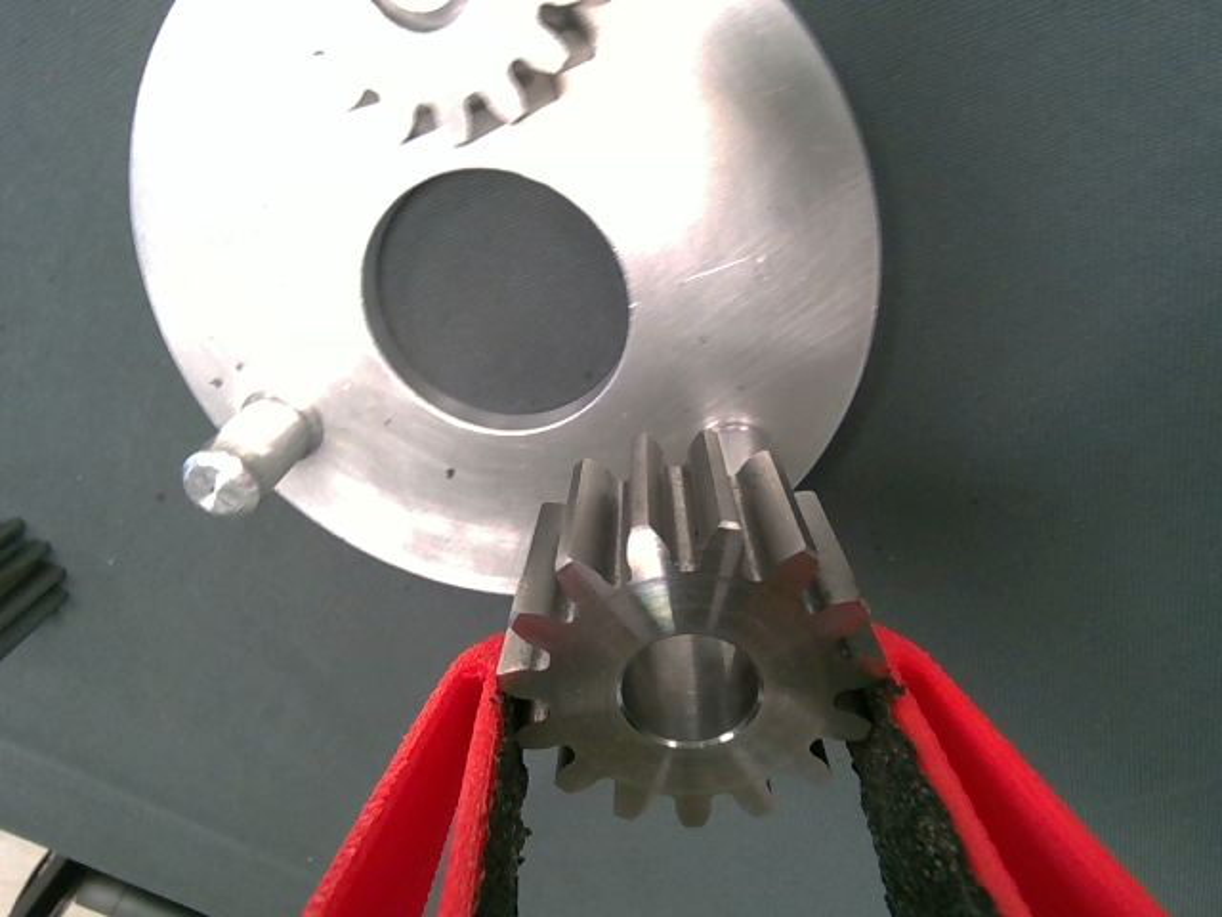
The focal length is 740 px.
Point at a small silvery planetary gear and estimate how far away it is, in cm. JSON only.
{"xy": [707, 543], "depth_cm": 7.4}
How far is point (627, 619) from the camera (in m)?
0.075
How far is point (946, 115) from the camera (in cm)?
11.6
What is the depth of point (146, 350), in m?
0.152
